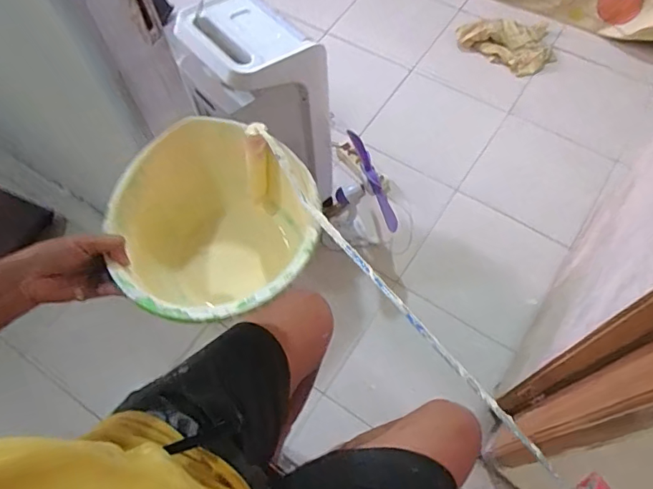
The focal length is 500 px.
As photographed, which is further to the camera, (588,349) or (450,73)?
(450,73)

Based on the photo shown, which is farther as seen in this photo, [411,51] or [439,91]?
[411,51]

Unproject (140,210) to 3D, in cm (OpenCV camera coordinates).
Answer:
(-21.4, -3.9, 58.0)

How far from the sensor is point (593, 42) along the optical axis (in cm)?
199.2

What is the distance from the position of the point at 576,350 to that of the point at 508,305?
83.7 centimetres

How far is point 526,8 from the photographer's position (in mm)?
2022

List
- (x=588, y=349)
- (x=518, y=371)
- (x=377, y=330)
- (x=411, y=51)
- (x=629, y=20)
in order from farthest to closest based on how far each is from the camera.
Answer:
(x=411, y=51) > (x=629, y=20) > (x=377, y=330) > (x=518, y=371) > (x=588, y=349)

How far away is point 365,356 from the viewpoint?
4.789 ft

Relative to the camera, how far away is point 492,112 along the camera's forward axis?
1846 mm

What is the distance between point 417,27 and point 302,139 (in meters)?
1.313

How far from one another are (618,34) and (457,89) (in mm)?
679

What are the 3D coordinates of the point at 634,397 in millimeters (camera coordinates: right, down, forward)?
(376, 187, 617)

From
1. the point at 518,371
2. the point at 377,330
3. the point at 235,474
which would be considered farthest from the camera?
the point at 377,330

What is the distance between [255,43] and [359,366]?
2.952 feet

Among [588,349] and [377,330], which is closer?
[588,349]

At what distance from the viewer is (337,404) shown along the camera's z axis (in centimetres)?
137.6

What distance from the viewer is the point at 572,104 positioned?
1883mm

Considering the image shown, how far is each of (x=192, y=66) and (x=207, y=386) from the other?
0.722 m

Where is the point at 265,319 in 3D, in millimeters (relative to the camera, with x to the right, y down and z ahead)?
(-84, 104, 702)

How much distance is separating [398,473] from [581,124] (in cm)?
167.1

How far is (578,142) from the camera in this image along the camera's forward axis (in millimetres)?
1842

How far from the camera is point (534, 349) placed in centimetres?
122.1

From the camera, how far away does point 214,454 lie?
0.552 meters
